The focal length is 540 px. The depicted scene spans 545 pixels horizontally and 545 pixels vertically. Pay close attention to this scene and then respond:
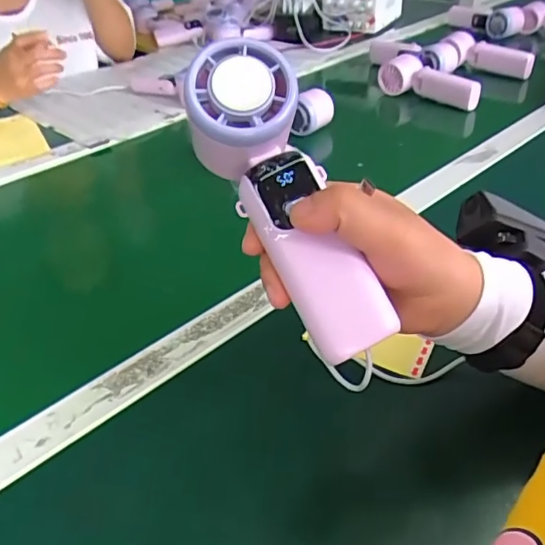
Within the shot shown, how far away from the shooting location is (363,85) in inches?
46.40

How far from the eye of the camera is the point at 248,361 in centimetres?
43.2

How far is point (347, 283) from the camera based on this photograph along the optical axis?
25.5 cm

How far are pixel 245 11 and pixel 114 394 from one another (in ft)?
3.964

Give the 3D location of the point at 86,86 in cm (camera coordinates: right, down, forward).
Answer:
(-35.1, -35.1, 101.4)

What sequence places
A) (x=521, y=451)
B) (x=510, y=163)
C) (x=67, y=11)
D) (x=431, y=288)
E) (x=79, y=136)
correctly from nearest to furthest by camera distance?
(x=431, y=288)
(x=521, y=451)
(x=510, y=163)
(x=79, y=136)
(x=67, y=11)

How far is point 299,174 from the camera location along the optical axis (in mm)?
265

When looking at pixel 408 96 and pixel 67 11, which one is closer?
pixel 408 96

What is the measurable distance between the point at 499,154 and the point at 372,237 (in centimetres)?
51.2

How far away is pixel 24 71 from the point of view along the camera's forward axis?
2.786 ft

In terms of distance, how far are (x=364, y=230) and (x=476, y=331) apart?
0.334ft

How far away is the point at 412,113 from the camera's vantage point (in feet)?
2.908

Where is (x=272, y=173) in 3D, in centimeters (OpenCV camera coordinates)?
(0.0, -4.9, 26.7)

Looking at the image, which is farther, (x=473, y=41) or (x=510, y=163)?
(x=473, y=41)

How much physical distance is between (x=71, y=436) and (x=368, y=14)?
3.372 feet

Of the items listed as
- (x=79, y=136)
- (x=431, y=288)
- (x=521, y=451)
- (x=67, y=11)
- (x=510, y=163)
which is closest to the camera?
(x=431, y=288)

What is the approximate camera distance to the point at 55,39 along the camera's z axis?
42.11 inches

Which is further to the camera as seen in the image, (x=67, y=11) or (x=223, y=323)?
(x=67, y=11)

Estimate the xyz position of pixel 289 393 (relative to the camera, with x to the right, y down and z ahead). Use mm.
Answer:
(14, 97, 428)

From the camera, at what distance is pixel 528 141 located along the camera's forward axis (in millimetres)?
712

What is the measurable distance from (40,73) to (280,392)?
2.309ft

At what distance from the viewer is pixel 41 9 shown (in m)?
1.037

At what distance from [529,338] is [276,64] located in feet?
0.676
